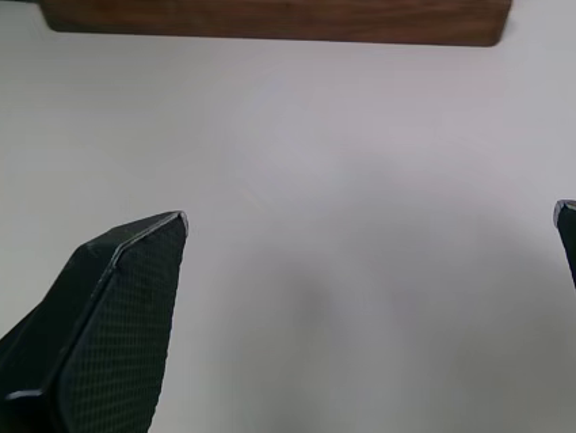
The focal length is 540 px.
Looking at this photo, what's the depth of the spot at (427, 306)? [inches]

6.1in

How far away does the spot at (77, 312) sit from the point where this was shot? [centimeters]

6.6cm

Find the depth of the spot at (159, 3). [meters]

0.237m

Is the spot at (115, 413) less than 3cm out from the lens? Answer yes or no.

No

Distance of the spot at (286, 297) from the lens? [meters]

0.159m

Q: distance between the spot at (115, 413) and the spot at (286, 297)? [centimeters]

9.0cm

